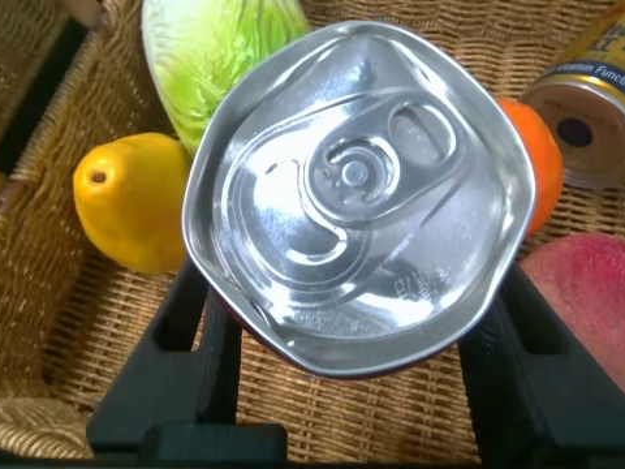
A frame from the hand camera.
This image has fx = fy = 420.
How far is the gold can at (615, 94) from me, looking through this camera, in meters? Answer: Roughly 0.182 meters.
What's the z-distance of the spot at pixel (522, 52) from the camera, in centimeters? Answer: Looks like 26.6 centimeters.
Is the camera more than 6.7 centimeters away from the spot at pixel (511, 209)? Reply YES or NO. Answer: YES.
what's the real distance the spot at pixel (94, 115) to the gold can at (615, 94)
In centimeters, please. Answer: ~25.7 centimeters
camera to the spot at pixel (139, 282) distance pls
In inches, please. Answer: I'd say 9.6 inches.
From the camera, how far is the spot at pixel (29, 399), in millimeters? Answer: Somewhere near 201 millimeters.
